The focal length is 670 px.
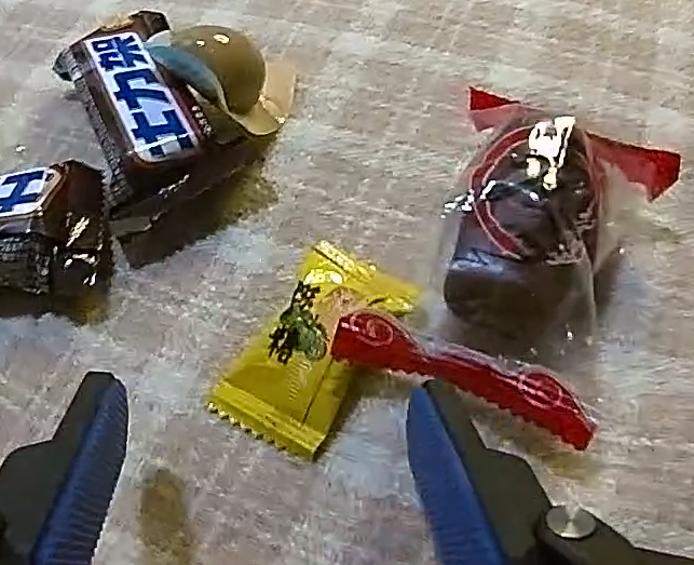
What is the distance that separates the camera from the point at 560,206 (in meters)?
0.13

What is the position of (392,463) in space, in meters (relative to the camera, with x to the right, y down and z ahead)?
(0.010, 0.038, 0.135)

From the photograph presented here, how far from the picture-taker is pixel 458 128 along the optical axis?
176mm

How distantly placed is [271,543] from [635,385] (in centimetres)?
8.5

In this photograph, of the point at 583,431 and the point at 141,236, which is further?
the point at 141,236

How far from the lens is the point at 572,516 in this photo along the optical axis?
0.266 ft

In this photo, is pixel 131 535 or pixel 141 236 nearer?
pixel 131 535

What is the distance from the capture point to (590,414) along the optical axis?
0.14 metres

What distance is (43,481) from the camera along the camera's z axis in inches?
3.27

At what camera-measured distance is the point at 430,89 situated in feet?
0.60

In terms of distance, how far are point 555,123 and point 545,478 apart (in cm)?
7.3

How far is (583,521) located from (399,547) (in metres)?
0.06

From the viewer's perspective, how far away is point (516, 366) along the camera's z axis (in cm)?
12.8

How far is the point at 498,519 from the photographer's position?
0.08m

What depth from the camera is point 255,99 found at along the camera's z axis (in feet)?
0.56

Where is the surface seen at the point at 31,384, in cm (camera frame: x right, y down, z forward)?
(-7.6, 2.6, 14.8)

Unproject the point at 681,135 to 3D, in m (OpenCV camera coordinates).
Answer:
(0.096, -0.039, 0.170)

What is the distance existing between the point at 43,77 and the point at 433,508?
186 mm

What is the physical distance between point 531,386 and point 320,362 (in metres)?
0.04

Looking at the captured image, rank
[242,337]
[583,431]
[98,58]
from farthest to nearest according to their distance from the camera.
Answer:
[98,58] > [242,337] > [583,431]

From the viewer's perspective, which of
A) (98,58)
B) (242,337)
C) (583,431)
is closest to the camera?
(583,431)

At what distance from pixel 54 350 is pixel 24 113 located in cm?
8.9
